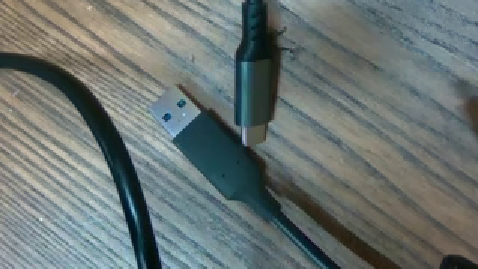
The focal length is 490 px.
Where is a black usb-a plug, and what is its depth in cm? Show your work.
Pixel: (212, 148)
Edge pixels: (161, 97), (277, 213)
Span in pixels = sqrt((277 - 161)^2 + (213 - 97)^2) = 164 px
Actual span ≈ 4.9 cm
Distance from the camera = focal length * actual span / span in pixels = 490 * 4.9 / 164 = 14.6 cm
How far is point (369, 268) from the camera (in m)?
0.145
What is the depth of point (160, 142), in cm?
15.9
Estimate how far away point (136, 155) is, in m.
0.162
